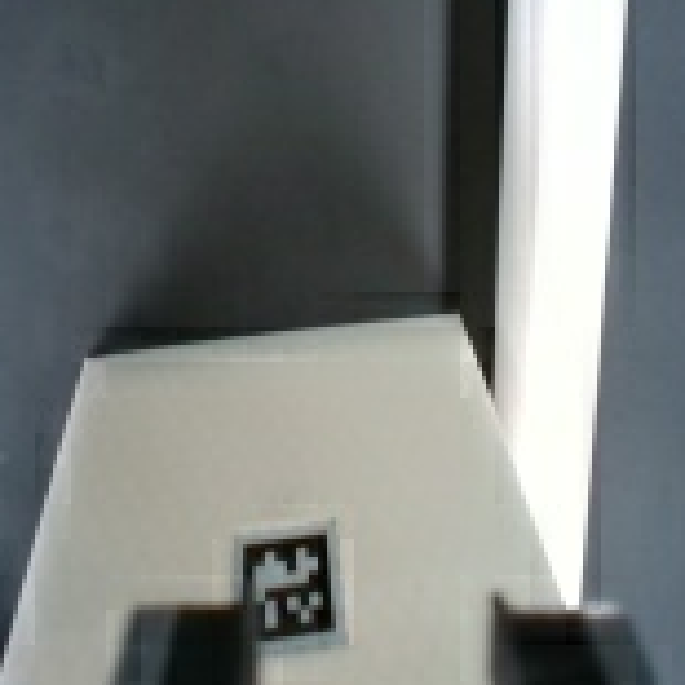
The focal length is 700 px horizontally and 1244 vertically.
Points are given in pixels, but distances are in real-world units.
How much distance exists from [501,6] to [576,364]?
0.206ft

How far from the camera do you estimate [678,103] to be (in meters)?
0.221

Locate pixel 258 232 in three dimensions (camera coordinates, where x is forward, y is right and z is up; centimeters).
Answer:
(21.4, -2.6, 1.9)

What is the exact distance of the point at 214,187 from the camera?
0.686 ft

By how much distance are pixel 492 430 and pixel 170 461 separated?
8.6cm

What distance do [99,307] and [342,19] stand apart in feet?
0.294

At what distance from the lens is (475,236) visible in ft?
0.731

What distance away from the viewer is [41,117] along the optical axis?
0.650ft

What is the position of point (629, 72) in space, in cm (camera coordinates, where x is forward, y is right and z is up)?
(21.6, 8.8, 4.7)

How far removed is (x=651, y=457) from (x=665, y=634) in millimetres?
47

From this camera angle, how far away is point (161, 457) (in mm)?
184

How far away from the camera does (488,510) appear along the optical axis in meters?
0.171

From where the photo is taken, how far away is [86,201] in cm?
20.6

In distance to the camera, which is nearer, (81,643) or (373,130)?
(81,643)

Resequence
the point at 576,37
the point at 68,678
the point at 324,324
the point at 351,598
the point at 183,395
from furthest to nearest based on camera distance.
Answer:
the point at 324,324, the point at 183,395, the point at 576,37, the point at 351,598, the point at 68,678

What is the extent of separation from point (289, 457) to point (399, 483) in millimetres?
29

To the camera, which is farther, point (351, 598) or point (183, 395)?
point (183, 395)

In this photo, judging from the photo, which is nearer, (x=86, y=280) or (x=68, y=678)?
(x=68, y=678)

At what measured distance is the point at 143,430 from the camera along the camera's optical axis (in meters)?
0.191

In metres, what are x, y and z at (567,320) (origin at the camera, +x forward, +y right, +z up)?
(0.197, 0.063, 0.004)

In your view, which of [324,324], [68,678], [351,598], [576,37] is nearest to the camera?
[68,678]

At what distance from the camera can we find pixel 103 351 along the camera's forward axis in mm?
218
